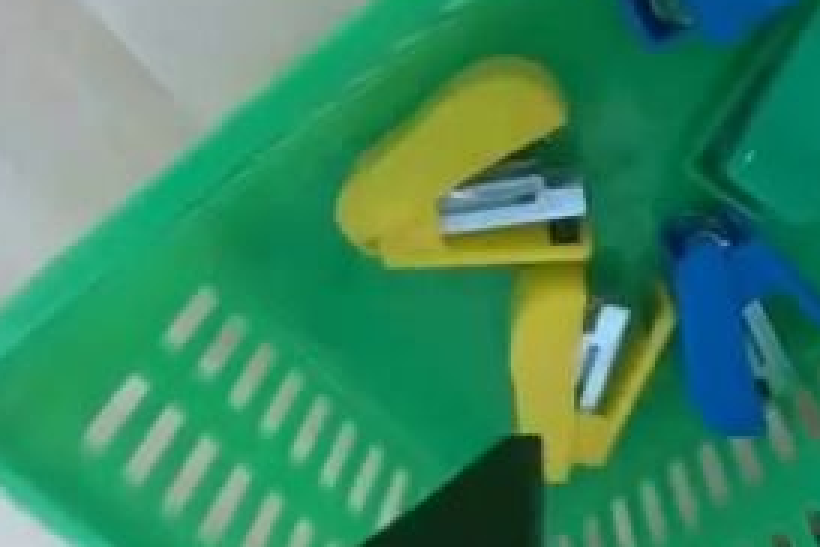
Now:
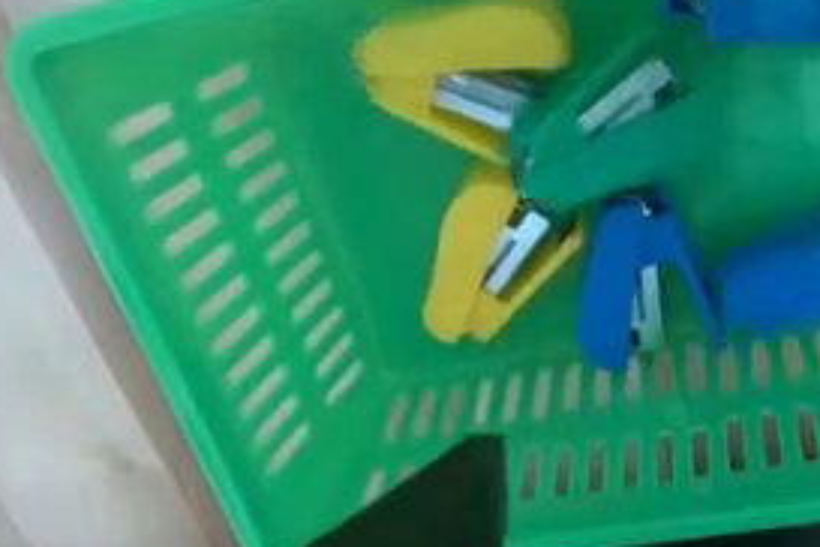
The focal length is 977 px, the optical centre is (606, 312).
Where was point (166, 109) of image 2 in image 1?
[139, 380]
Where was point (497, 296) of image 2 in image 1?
[596, 411]
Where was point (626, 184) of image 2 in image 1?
[678, 228]
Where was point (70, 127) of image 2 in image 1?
[34, 467]
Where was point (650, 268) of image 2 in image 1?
[752, 305]
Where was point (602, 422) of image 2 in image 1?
[765, 499]
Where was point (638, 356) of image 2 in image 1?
[773, 406]
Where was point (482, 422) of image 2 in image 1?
out of view
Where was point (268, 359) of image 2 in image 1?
out of view
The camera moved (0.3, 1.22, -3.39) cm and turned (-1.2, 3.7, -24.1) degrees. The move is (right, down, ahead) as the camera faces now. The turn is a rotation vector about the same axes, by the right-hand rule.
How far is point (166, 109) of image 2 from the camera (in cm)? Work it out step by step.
Same point in image 1: (139, 380)
Lens distortion: small
Without the rotation = (139, 380) rotated by (1.2, -3.7, 24.1) degrees = (78, 145)
Disparity in x = 78 - 166 = -88 px
Pixels from centre = 78 - 606 = -528 px
Depth = (focal length × move right - pixels from centre × move ahead) / disparity = (977 × 0.3 - (-528) × (-3.39)) / (-88) = (293.1 - 1789.92) / (-88) = -1496.82 / (-88) = 17.0 cm
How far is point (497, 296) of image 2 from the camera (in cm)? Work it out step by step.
Same point in image 1: (596, 411)
Lens distortion: small
Without the rotation = (596, 411) rotated by (1.2, -3.7, 24.1) degrees = (499, 365)
Disparity in y = 365 - 296 = 69 px
Pixels from centre = 365 - 312 = 53 px
Depth = (focal length × move down - pixels from centre × move ahead) / disparity = (977 × 1.22 - 53 × (-3.39)) / 69 = (1191.94 - (-179.67)) / 69 = 1371.61 / 69 = 19.9 cm
